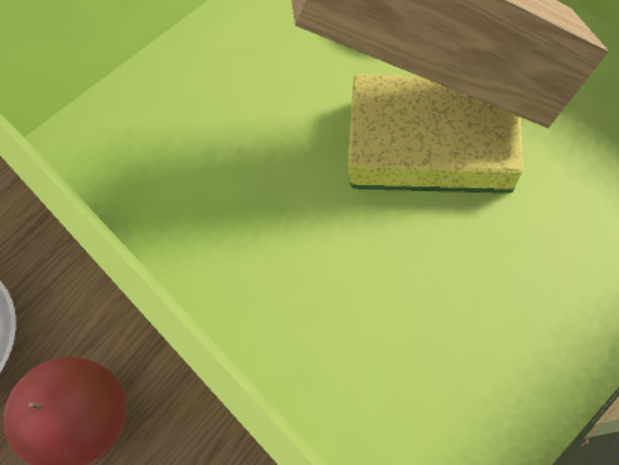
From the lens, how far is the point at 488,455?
36.0 centimetres

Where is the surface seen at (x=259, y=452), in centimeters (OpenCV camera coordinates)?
(-3.0, 13.5, 38.0)

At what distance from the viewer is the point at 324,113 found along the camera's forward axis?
465mm

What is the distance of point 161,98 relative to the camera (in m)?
0.48

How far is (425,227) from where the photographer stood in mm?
421

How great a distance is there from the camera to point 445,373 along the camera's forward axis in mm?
382

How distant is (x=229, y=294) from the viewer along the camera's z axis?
0.42 meters

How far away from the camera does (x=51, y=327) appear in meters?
0.43

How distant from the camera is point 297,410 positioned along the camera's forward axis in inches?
15.11

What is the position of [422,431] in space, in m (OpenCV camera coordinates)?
(0.069, 0.121, 0.370)

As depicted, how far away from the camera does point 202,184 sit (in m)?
0.45
